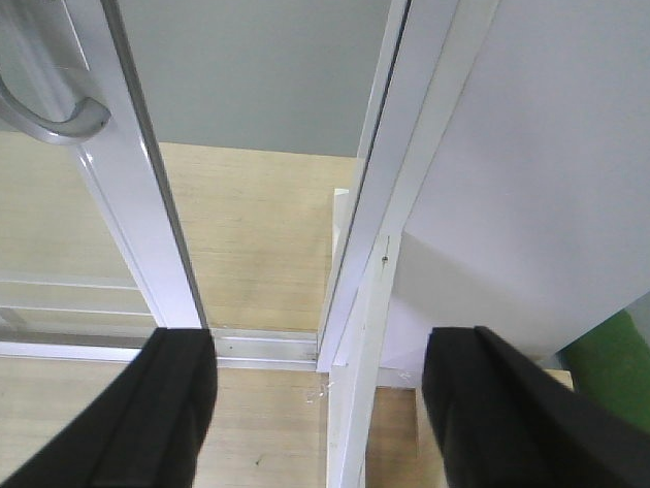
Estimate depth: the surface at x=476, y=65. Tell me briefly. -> Close to 37.9 centimetres.
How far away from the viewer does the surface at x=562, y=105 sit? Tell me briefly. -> Estimated at 42.0 centimetres.
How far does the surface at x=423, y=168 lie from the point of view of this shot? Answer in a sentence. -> I'd say 48.4 centimetres.
